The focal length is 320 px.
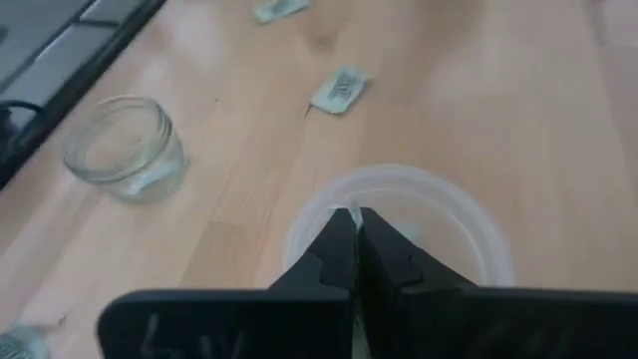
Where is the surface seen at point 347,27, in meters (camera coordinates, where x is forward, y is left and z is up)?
(0.336, -0.030, 0.161)

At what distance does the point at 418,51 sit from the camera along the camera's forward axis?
30.6cm

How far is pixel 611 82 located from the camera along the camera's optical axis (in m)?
0.265

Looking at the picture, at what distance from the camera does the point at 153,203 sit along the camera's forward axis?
0.789ft

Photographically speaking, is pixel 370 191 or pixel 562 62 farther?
pixel 562 62

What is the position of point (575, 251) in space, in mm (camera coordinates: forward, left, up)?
(196, -158, -43)

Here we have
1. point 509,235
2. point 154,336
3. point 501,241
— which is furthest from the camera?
point 509,235

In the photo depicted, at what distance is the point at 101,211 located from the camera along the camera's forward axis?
241mm

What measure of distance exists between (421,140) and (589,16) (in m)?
0.233

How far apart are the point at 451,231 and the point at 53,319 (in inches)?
9.75

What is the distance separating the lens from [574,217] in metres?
0.207

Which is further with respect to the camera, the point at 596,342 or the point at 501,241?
the point at 501,241

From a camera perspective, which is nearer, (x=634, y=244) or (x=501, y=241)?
(x=501, y=241)

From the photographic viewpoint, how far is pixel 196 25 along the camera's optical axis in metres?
0.363

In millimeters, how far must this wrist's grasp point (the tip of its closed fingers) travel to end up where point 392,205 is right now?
85

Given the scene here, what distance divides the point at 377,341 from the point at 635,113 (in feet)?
0.986

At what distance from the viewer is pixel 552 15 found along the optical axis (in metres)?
0.317

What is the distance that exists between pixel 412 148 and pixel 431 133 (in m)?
0.022

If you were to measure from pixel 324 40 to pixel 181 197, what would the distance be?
0.209 metres

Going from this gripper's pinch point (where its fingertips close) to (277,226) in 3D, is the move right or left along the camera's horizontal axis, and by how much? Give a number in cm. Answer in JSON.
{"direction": "left", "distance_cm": 3.9}

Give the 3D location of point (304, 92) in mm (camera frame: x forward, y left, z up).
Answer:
(290, 13, 80)

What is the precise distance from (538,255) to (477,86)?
0.494 feet

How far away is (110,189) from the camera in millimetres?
222

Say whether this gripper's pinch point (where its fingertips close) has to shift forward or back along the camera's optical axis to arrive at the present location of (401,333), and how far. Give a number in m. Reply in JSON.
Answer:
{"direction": "back", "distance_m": 0.050}

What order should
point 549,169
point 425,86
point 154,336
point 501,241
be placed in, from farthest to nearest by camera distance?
point 425,86
point 549,169
point 501,241
point 154,336

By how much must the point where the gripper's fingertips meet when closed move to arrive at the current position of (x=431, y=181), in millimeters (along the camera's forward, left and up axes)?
(64, -50, 18)

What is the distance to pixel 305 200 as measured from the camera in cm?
23.0
